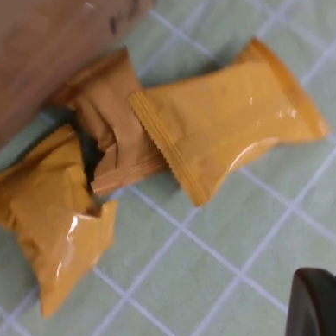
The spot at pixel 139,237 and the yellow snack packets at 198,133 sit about 6.8 cm from each other.
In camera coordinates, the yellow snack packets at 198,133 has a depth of 29.6 cm.
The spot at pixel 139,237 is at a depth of 29.7 cm.
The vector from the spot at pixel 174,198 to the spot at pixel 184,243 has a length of 2.7 cm.
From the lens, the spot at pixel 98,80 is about 29.9 cm away.
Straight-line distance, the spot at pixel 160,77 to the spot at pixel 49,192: 10.7 cm.
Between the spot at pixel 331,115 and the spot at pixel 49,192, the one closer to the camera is the spot at pixel 49,192.
